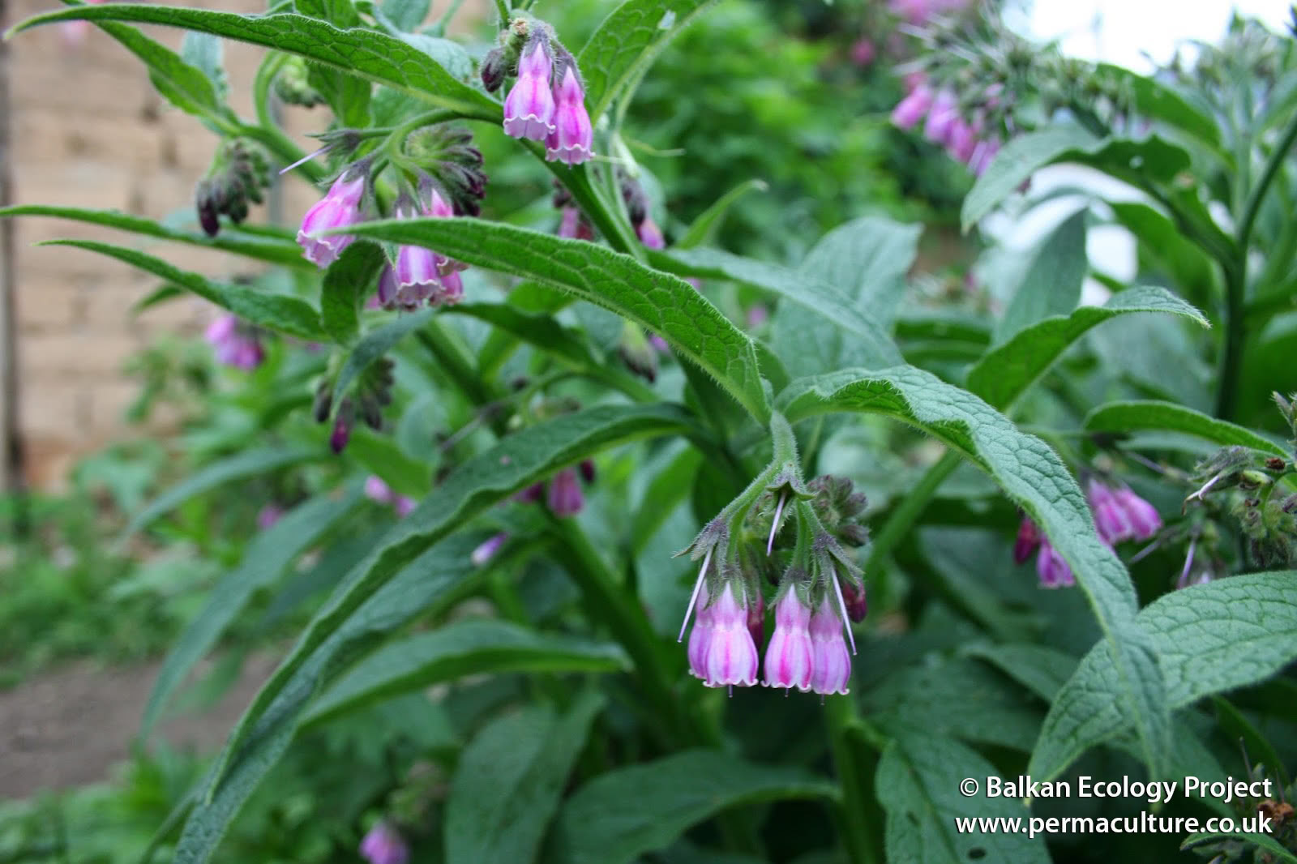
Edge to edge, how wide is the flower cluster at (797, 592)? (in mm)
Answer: 27mm.
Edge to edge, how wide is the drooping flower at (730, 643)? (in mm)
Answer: 7mm.
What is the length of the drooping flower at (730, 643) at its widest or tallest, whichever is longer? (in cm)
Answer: 1.5cm.
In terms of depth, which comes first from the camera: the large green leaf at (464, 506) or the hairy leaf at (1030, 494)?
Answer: The hairy leaf.
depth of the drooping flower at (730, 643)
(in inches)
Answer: 7.9in.
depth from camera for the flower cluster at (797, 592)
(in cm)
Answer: 20.0cm.
